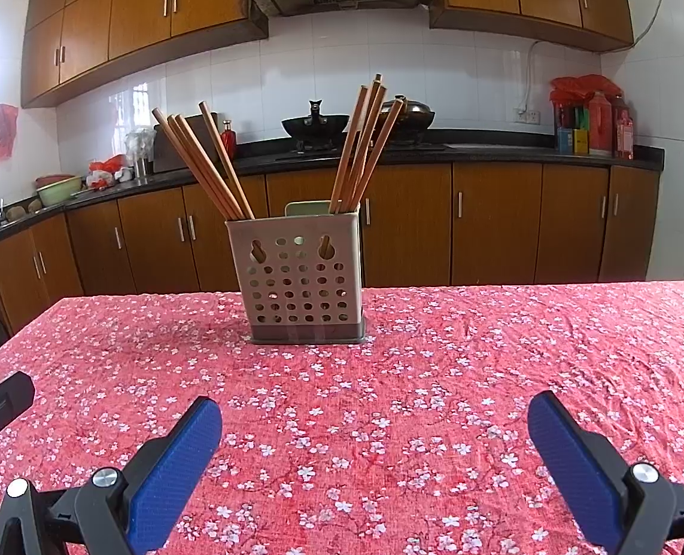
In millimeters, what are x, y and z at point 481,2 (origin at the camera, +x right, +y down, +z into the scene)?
(615, -1312, 1292)

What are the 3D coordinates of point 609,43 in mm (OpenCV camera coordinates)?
(1464, -1364, 1358)

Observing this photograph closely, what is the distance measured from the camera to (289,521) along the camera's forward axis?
7.75 inches

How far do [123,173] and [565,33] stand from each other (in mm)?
2660

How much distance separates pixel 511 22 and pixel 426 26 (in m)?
0.472

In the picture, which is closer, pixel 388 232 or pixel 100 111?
pixel 388 232

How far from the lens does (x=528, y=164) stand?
4.522ft

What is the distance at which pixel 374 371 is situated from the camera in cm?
34.8

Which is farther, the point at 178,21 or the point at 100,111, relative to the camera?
the point at 100,111

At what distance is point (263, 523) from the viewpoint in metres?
0.195

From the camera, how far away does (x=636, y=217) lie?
55.43 inches

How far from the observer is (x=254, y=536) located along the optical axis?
186 millimetres

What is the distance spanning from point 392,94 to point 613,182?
1.230 metres

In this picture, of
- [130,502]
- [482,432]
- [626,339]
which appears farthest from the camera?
[626,339]

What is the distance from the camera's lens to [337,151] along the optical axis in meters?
1.535

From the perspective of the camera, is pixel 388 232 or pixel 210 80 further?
pixel 210 80

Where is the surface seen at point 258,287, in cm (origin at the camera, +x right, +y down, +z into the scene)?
(-8.9, 1.0, 38.4)

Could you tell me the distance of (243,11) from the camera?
136.3 centimetres

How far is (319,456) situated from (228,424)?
0.088m

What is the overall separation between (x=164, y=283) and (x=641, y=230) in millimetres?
2406

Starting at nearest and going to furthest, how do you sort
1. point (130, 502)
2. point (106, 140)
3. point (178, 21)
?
point (130, 502) → point (178, 21) → point (106, 140)

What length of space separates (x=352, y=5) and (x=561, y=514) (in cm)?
207.5

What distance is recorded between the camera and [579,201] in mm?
1412
